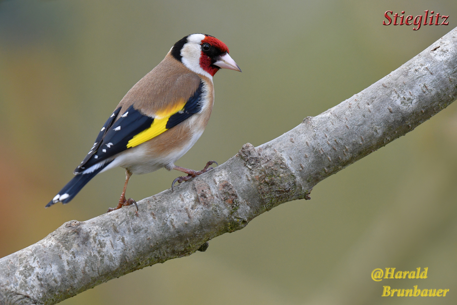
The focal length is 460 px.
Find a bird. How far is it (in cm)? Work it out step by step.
Pixel: (157, 117)
Edges: (48, 206), (224, 44)
Size in the image = sqrt((224 - 48)^2 + (206 - 44)^2) = 239 px
Physical size: about 11.4 cm
Distance = focal length * physical size / size in the image = 460 * 11.4 / 239 = 21.9 cm
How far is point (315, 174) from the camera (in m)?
0.180
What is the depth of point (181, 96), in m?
0.225
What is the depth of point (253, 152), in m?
0.181
